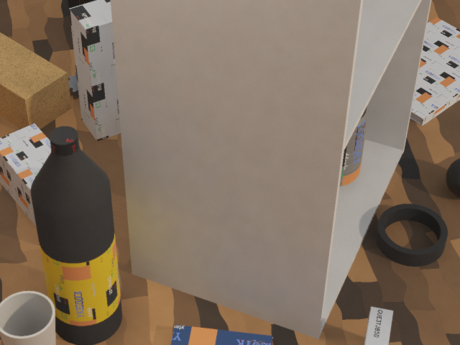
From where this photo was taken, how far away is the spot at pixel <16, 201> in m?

Somewhere near 1.44 meters.

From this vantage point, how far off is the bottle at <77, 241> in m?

1.13 meters or so.

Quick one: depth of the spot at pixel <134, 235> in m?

That's 1.29 meters.

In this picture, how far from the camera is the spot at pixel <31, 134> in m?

1.43 meters.

